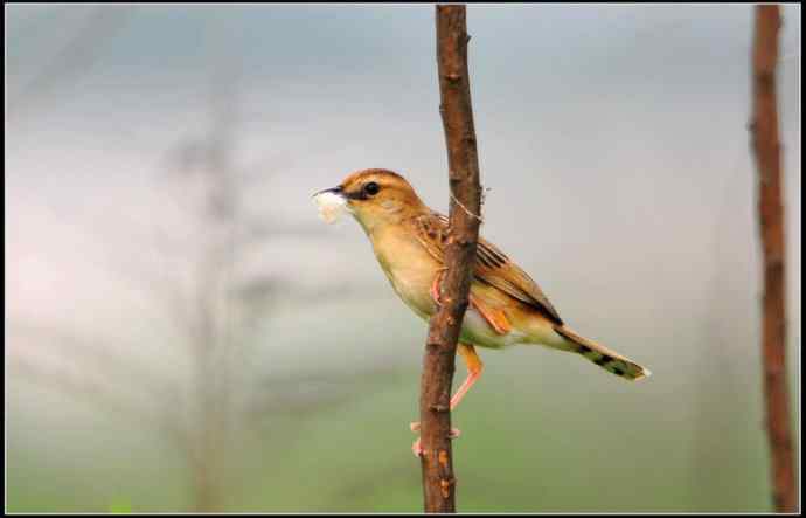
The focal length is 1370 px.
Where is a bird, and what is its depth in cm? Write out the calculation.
Location: (490, 283)
Opposite edges: (338, 185), (637, 379)
Size in the image = sqrt((637 - 338)^2 + (379 - 185)^2) = 356 px
True size: about 10.5 cm
Distance from the camera = focal length * true size / size in the image = 1370 * 10.5 / 356 = 40.4 cm
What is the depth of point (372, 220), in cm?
39.5
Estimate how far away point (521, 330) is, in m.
0.420
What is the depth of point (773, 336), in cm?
26.3
